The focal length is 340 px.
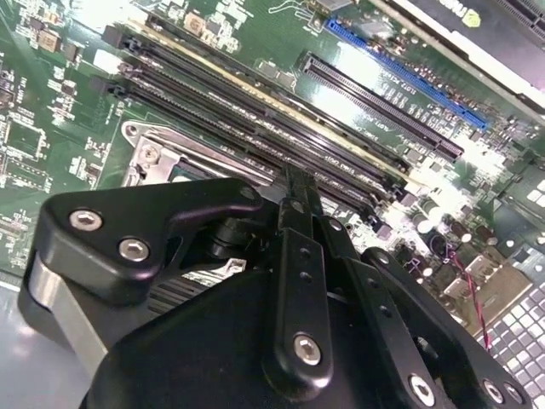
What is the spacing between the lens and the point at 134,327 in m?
0.067

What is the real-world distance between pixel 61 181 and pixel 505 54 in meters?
0.198

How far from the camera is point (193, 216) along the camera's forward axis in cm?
9.2

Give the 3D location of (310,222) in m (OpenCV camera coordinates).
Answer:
(0.014, 0.007, 0.117)

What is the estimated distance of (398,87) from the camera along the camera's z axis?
6.35 inches

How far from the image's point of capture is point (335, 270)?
10.4 cm

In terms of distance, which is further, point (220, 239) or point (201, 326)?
point (220, 239)

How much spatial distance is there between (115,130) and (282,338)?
0.145 meters

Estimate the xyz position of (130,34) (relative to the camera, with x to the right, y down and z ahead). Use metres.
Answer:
(-0.057, -0.068, 0.135)

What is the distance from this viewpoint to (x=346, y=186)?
18.0 cm

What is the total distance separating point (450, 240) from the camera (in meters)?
0.201

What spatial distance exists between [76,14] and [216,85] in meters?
0.066

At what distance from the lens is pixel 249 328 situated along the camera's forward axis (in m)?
0.070

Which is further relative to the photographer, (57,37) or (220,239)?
(57,37)

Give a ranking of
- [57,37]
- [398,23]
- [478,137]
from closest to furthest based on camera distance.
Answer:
[398,23] < [57,37] < [478,137]

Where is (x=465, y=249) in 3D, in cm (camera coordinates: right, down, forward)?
(11.5, 2.8, 19.9)

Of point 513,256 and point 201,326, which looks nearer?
point 201,326

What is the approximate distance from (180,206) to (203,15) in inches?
3.88

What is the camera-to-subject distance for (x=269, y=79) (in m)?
0.158

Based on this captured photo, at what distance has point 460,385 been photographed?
0.080m

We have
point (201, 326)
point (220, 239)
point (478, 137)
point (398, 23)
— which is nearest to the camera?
point (201, 326)

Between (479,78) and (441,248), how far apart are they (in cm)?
12.0

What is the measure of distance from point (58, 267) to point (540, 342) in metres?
0.201
